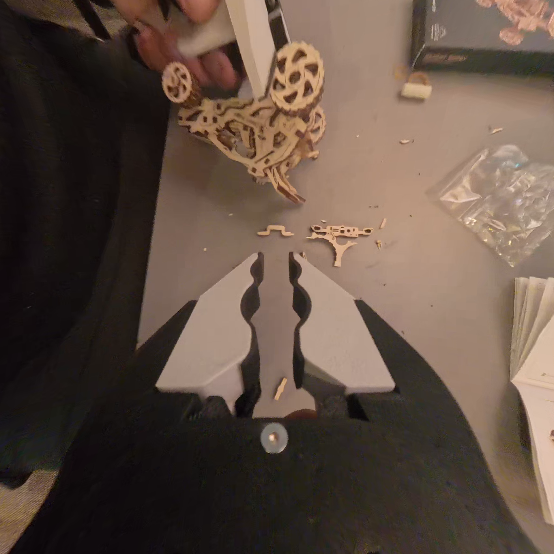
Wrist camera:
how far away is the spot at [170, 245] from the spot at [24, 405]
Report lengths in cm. roughly 17.6 cm
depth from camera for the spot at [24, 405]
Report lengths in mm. roughly 192 mm
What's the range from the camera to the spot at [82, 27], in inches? roughly 43.6 in
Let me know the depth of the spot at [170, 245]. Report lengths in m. roughly 0.214 m
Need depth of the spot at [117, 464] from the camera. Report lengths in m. roughly 0.045 m
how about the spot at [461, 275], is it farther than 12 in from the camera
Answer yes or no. no
